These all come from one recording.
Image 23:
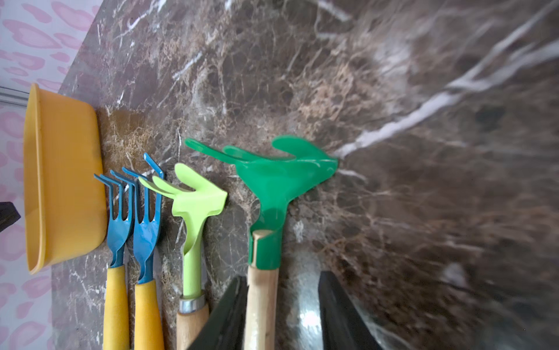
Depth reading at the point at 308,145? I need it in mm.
107 mm

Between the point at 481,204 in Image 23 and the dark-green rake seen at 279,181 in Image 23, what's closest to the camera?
The point at 481,204 in Image 23

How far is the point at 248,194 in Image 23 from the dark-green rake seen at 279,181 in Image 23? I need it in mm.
32 mm

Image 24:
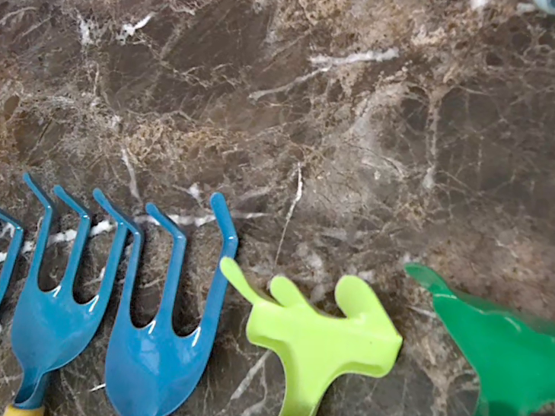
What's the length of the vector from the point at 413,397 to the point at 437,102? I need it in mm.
109 mm

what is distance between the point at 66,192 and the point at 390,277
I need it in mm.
197 mm

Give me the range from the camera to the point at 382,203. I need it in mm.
212 mm

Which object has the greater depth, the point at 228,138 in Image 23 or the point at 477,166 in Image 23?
The point at 228,138 in Image 23

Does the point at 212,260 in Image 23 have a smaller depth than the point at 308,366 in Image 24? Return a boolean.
True

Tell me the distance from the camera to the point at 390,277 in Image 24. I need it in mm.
205 mm

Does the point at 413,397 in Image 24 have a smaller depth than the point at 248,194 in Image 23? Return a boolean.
False

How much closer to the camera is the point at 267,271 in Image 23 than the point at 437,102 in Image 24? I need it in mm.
97 mm

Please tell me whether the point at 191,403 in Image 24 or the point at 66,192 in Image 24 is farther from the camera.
The point at 66,192 in Image 24

